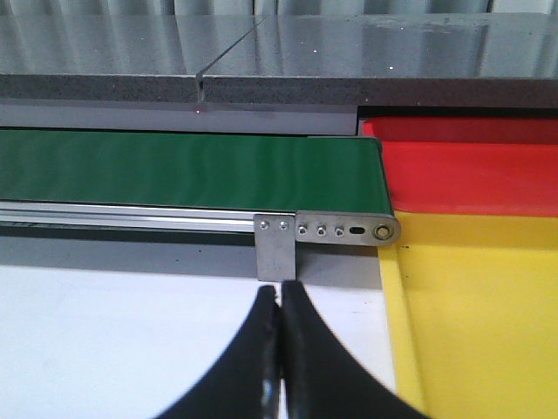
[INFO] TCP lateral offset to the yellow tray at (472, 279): 6 inches right
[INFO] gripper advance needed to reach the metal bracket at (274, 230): 8 inches
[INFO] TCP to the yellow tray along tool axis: 9 inches
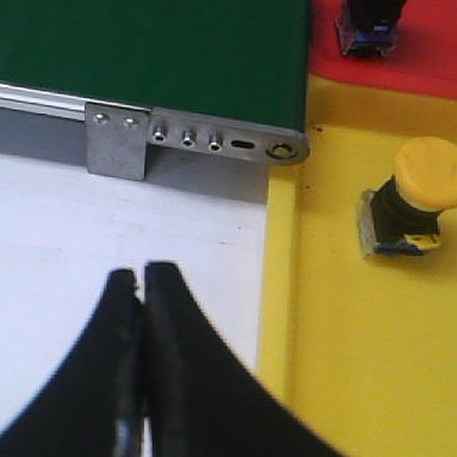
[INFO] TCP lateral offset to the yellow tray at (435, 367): 6 inches right
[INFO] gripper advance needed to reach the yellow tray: 7 inches
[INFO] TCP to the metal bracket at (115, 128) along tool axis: 9 inches
